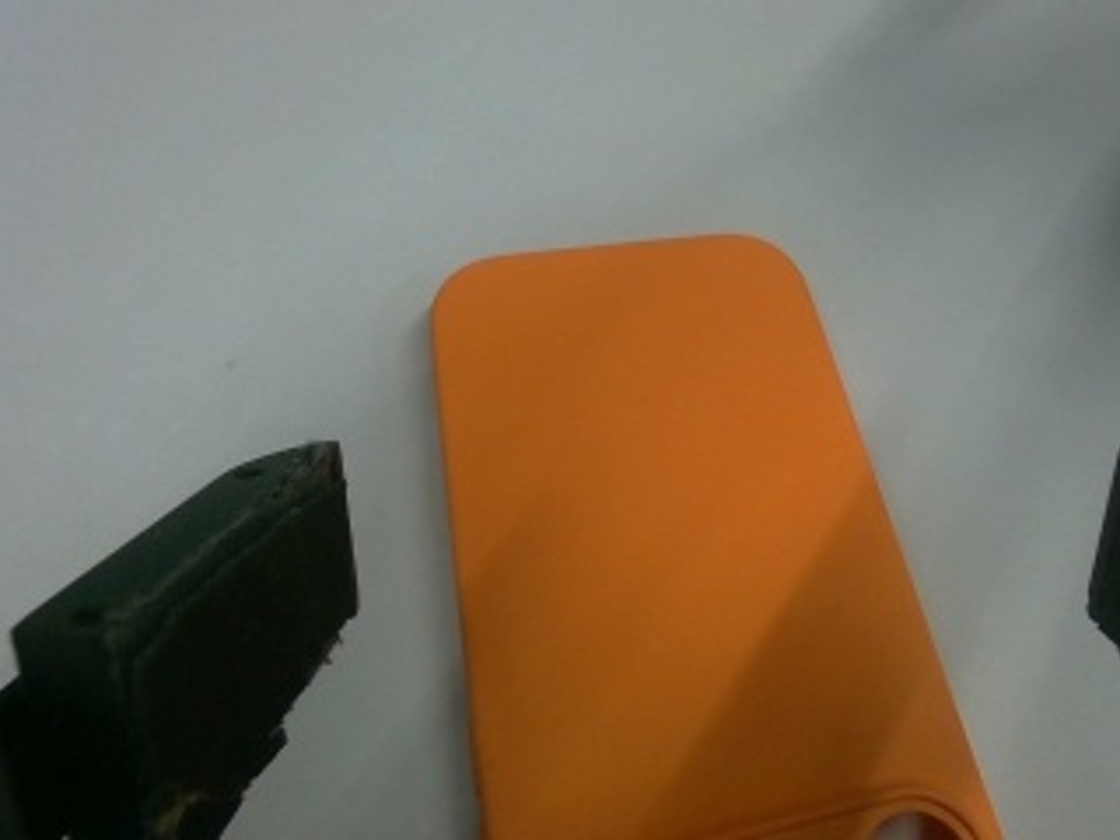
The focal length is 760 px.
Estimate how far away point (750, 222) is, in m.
0.17
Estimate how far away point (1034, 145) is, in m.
0.20
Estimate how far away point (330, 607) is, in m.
0.08
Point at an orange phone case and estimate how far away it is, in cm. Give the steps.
Position in the image: (712, 701)
Endpoints: (459, 577), (891, 533)
Span in the image = √((891 − 459)² + (577 − 533)²) = 434 px
Physical span ≈ 7.3 cm
Distance = focal length × physical span / span in the image = 760 × 7.3 / 434 = 12.8 cm
